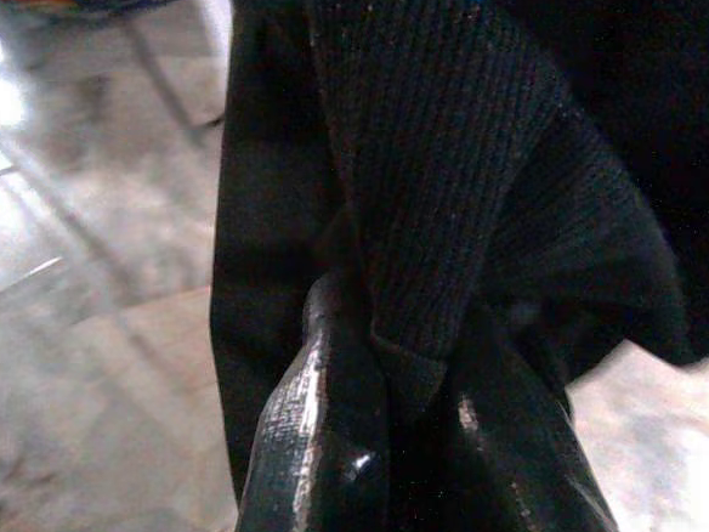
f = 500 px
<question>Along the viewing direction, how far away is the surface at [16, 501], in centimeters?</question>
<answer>75.6 centimeters.</answer>
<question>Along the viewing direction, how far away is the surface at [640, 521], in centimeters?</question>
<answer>65.7 centimeters.</answer>
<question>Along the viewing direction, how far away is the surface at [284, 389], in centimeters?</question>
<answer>6.2 centimeters.</answer>
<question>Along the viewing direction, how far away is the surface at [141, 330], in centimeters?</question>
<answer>86.8 centimeters.</answer>
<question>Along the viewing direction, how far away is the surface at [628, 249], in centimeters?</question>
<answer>7.0 centimeters.</answer>
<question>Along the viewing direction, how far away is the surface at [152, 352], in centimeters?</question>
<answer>84.9 centimeters.</answer>
